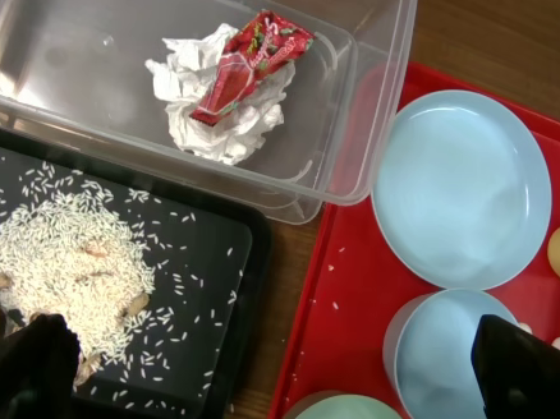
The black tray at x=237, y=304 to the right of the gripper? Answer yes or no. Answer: No
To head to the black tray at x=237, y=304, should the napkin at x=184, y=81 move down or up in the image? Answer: down
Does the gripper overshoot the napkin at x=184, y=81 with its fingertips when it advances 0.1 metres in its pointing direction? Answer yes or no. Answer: No
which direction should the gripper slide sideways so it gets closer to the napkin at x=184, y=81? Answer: left
